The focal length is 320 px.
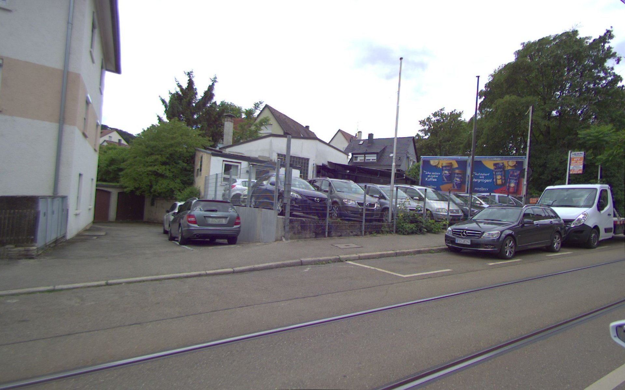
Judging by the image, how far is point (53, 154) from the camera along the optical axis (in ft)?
32.5

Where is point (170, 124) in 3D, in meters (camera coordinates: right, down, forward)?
(-10.13, -4.89, 22.49)

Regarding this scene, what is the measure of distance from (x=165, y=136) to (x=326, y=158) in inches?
495

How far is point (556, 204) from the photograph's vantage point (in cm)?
1177

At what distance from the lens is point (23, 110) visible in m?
9.56

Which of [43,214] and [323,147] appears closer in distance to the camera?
[43,214]

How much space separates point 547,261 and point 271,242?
7.10m

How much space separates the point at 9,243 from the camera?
659cm

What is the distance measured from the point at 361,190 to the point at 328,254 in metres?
3.82

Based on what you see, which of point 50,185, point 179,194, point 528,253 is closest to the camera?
point 528,253

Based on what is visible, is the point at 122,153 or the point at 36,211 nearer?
the point at 36,211

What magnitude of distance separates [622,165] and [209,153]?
3097 centimetres

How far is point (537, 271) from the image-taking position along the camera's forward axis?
6744mm

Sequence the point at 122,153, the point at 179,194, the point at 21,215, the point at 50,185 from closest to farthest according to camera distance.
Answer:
the point at 21,215, the point at 50,185, the point at 179,194, the point at 122,153

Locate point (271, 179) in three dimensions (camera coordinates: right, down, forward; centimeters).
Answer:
(-133, -52, 988)

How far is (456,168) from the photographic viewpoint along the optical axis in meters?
26.6

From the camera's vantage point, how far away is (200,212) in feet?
30.6

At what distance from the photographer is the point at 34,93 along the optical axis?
9.73 m

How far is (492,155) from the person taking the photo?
90.0 feet

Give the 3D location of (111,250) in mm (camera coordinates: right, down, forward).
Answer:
(-5006, 1265, 7905)

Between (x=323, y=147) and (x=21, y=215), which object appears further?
(x=323, y=147)

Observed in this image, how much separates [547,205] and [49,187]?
17018 mm

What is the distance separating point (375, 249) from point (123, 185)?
21031mm
